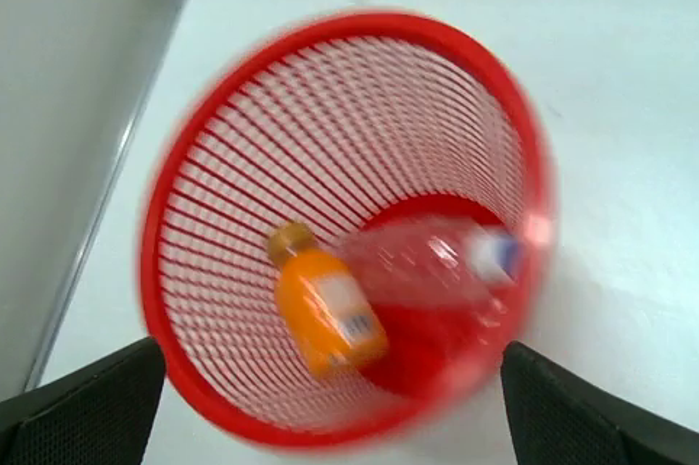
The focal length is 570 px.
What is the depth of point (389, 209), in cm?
51.2
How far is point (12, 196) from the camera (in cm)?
71.2
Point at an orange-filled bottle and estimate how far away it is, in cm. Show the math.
Pixel: (334, 325)
Opposite edges: (283, 315), (354, 279)
Size in the image = sqrt((354 - 283)^2 + (315 - 279)^2) = 80 px
Physical size ≈ 5.9 cm
Distance from the camera = focal length * physical size / size in the image = 570 * 5.9 / 80 = 42.0 cm
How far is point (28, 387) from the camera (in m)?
0.76
